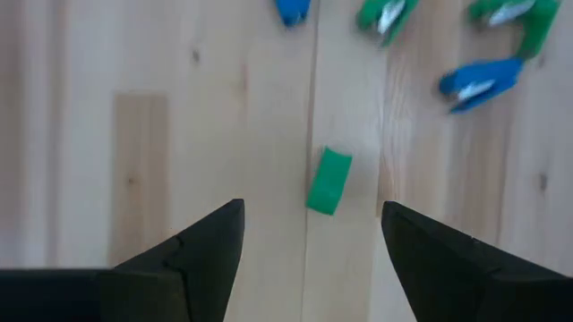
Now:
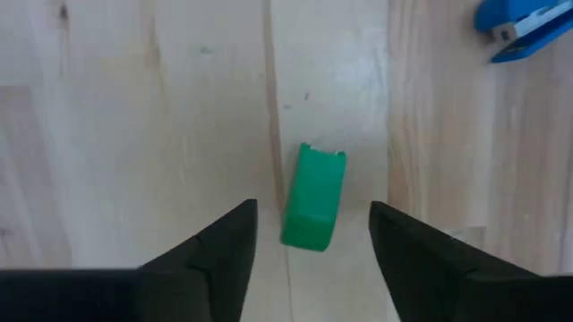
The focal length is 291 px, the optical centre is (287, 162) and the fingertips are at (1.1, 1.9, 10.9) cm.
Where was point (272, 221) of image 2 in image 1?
[300, 194]
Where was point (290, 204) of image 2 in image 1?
[314, 183]
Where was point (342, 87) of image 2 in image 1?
[354, 117]
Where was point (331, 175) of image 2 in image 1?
[341, 168]
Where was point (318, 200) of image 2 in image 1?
[331, 182]
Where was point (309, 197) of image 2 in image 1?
[327, 177]
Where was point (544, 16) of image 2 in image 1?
[475, 91]
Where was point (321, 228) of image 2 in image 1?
[331, 200]
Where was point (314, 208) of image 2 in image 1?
[328, 187]
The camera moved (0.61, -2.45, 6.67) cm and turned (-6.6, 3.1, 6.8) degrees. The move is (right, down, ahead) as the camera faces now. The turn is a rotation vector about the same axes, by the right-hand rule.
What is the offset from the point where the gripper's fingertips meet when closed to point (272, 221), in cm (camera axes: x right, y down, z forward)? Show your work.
Same point in image 1: (300, 194)
Lens distortion: small
Corrected for the turn = (300, 194) rotated by (6.6, -3.1, -6.8) degrees = (286, 160)
Parallax in y = 160 - 221 = -61 px
Pixels from centre = 160 - 162 = -2 px
Depth = (focal length * move down - pixels from centre * move ahead) / parallax = (291 * (-2.45) - (-2) * 6.67) / (-61) = (-712.95 - (-13.34)) / (-61) = -699.61 / (-61) = 11.5 cm
Right of the camera = (x - centre x) * depth / focal length = (272 - 287) * 11.5 / 291 = -0.6 cm
Down from the camera = (y - centre y) * depth / focal length = (221 - 162) * 11.5 / 291 = 2.3 cm
Offset = (right, down, depth) - fingertips = (-0.6, 2.3, 11.5) - (1.1, 1.9, 10.9) = (-1.7, 0.4, 0.6) cm
Between the fingers? yes
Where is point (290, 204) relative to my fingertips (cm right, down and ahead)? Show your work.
Same point in image 1: (314, 183)
Lens distortion: small
Corrected for the turn = (314, 183) rotated by (6.6, -3.1, -6.8) degrees = (298, 147)
Parallax in y = 147 - 204 = -57 px
Pixels from centre = 147 - 162 = -15 px
Depth = (focal length * move down - pixels from centre * move ahead) / parallax = (291 * (-2.45) - (-15) * 6.67) / (-57) = (-712.95 - (-100.05)) / (-57) = -612.9 / (-57) = 10.8 cm
Right of the camera = (x - centre x) * depth / focal length = (290 - 287) * 10.8 / 291 = 0.1 cm
Down from the camera = (y - centre y) * depth / focal length = (204 - 162) * 10.8 / 291 = 1.6 cm
Offset = (right, down, depth) - fingertips = (0.1, 1.6, 10.8) - (1.1, 1.9, 10.9) = (-1.0, -0.3, -0.1) cm
Between the fingers? yes
